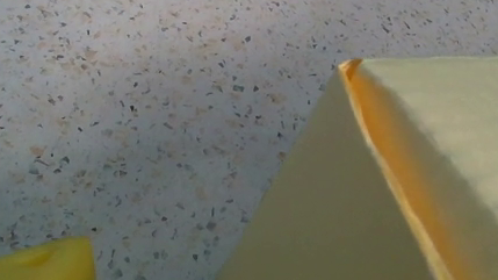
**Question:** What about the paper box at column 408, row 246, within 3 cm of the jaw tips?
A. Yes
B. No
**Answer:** B. No

